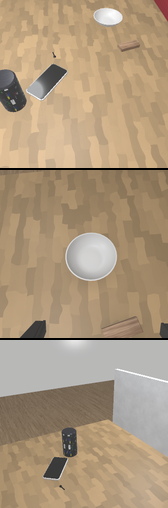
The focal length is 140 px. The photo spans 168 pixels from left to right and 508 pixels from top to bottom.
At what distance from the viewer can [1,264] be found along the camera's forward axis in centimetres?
39.7

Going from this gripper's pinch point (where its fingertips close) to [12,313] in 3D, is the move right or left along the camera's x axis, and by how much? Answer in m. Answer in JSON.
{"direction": "left", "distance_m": 0.186}

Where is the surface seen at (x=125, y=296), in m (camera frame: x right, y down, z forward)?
(0.098, 0.101, 0.344)

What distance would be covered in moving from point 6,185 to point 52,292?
41.8 cm

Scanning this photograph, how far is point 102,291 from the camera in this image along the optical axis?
0.352 meters

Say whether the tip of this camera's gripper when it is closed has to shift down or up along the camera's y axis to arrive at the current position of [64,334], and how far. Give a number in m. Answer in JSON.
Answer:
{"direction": "down", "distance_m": 0.121}

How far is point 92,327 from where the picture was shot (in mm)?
324

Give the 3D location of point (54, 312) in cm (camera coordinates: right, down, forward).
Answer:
(-7.1, 13.8, 34.2)

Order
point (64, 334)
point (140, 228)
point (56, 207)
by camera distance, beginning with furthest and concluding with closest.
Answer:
point (56, 207) > point (140, 228) > point (64, 334)

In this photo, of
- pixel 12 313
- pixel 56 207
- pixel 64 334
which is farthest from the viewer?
pixel 56 207

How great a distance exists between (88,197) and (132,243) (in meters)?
0.207

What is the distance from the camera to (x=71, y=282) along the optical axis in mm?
366

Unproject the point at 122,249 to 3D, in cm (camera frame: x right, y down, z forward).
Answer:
(10.5, -1.3, 38.9)

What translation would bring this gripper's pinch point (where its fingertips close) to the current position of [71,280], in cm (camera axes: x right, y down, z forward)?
(-4.6, 0.8, 25.2)

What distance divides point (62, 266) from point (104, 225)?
169 mm

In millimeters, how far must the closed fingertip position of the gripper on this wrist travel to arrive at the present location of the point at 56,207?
413

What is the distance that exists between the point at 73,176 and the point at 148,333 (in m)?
0.512

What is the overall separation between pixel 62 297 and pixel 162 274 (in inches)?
10.00

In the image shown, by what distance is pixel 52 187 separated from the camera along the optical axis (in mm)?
489

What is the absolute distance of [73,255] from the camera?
379 millimetres

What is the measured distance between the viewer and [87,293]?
352mm

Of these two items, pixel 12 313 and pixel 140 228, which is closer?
pixel 12 313

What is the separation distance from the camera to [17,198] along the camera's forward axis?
1.585ft

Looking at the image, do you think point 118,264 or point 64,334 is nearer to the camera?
point 64,334

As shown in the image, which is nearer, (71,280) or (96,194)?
(71,280)

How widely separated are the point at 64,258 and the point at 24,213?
0.673ft

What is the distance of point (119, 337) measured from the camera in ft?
0.983
